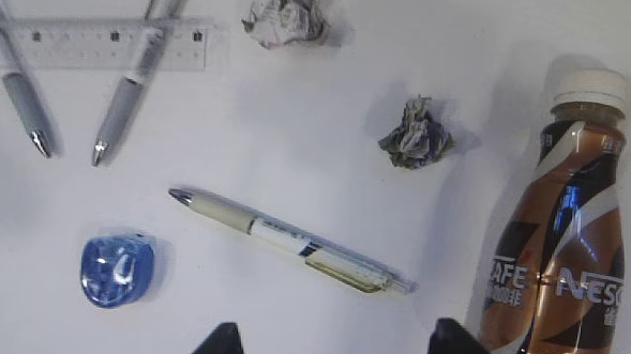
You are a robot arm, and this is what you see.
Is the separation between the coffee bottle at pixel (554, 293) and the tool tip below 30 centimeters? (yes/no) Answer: Yes
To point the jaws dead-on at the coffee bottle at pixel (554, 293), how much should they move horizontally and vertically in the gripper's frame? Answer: 9.9 centimeters to the right / 5.0 centimeters down
